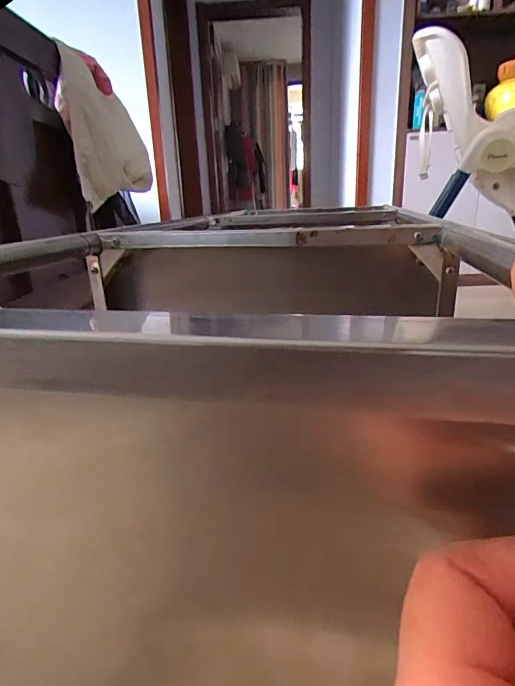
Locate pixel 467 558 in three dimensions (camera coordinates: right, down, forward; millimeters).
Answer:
(51, 52, 102)

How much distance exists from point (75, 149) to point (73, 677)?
1.17m

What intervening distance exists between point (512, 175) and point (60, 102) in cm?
123.9

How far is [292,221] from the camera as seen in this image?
0.77 metres

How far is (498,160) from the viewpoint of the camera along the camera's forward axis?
43.67 inches

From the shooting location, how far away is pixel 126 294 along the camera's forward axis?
52.0 centimetres

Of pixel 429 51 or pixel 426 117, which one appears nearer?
pixel 429 51

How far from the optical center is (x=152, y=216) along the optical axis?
2711mm

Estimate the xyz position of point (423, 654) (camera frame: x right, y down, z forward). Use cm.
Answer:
(3.3, 6.2, 8.3)

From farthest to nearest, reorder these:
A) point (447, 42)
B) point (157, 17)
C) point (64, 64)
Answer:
point (157, 17) → point (447, 42) → point (64, 64)

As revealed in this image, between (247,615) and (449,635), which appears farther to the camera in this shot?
(247,615)

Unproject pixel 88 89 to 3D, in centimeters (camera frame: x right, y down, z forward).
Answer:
(-46.2, -69.3, 114.5)

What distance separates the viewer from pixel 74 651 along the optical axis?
0.54 m

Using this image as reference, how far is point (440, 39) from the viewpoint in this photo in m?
1.21

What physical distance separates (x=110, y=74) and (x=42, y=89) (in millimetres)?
1534

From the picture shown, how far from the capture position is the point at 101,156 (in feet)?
3.99

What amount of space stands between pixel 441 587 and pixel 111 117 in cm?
142.0

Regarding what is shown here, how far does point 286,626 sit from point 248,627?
0.06 metres

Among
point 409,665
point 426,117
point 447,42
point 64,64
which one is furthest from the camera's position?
point 426,117

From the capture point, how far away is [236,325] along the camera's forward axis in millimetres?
562

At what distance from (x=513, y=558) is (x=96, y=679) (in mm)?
624

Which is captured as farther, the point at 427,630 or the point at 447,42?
the point at 447,42

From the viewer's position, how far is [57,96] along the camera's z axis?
3.683 ft
